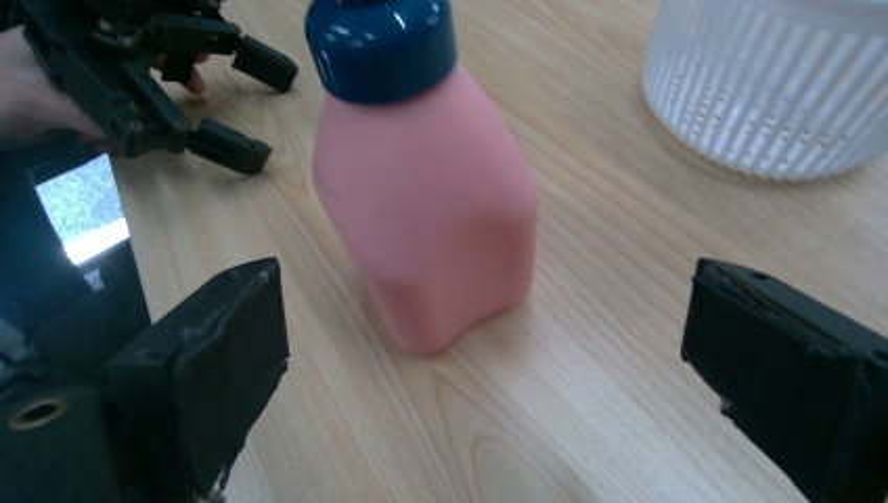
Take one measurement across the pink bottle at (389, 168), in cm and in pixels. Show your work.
True size ≈ 6.0 cm
Endpoints: (321, 201), (500, 115)
Size in pixels = √((500 − 321)² + (201 − 115)²) = 199 px
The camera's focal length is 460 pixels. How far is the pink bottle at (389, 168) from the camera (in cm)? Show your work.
Depth = focal length × true size / size in pixels = 460 × 6.0 / 199 = 13.9 cm
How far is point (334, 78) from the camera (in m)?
0.112
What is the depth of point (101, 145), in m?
0.273
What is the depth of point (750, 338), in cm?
7.7
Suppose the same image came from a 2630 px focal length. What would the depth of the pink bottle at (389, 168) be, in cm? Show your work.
Depth = focal length × true size / size in pixels = 2630 × 6.0 / 199 = 79.3 cm
